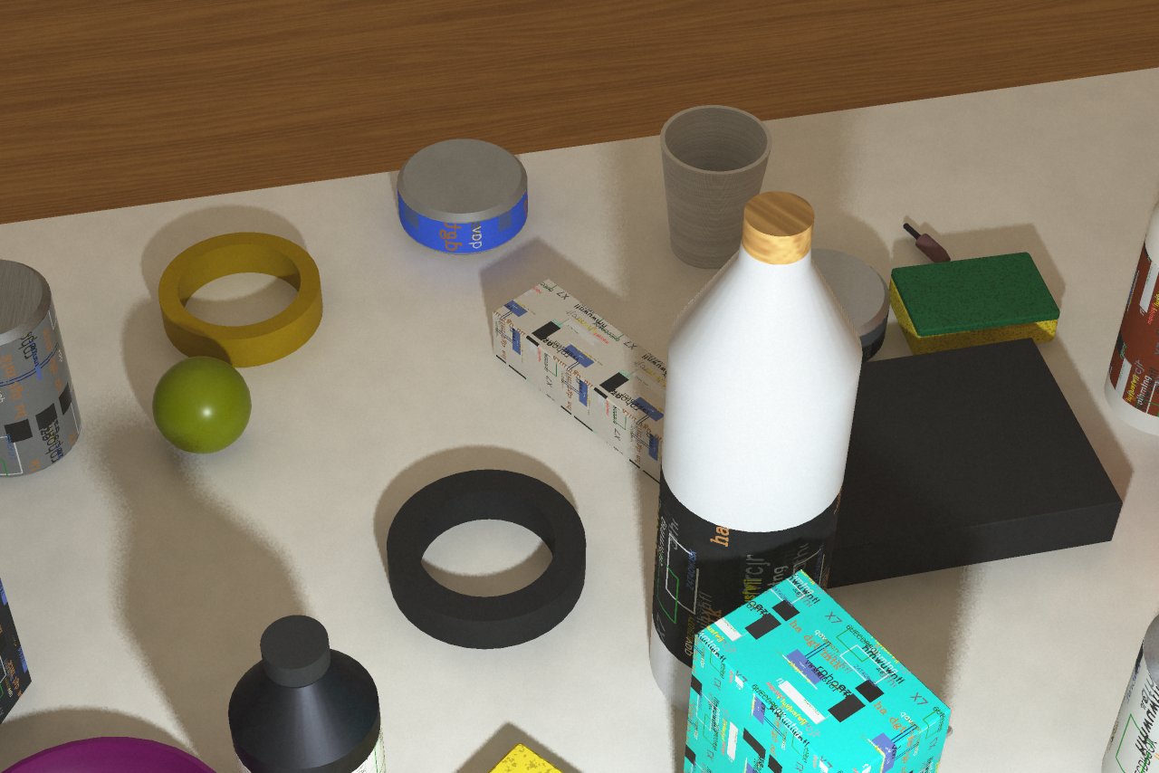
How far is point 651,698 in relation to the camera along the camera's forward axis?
1053 mm

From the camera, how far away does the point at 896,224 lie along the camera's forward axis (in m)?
1.328

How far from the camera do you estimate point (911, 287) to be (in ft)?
4.085

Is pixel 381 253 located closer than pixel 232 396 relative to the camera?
No

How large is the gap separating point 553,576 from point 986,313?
1.105 feet

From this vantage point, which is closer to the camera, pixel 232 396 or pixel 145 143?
pixel 232 396

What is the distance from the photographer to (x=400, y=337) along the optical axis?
1.246 meters

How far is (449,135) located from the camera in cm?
238.1

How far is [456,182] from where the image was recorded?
1.298 m

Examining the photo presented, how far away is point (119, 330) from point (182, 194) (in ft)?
3.549

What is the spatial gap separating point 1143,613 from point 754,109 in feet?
4.613

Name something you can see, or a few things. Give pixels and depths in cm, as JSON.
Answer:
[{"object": "box", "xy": [964, 466], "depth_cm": 112.7}]

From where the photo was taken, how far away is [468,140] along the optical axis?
4.361ft

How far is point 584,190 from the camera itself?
1349mm

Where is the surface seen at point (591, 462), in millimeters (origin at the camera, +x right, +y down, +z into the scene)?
(7, 44, 1173)

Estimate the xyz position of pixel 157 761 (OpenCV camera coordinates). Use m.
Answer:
(-0.208, 0.185, 0.987)

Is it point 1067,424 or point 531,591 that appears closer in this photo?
point 531,591

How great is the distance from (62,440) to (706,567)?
1.363 feet
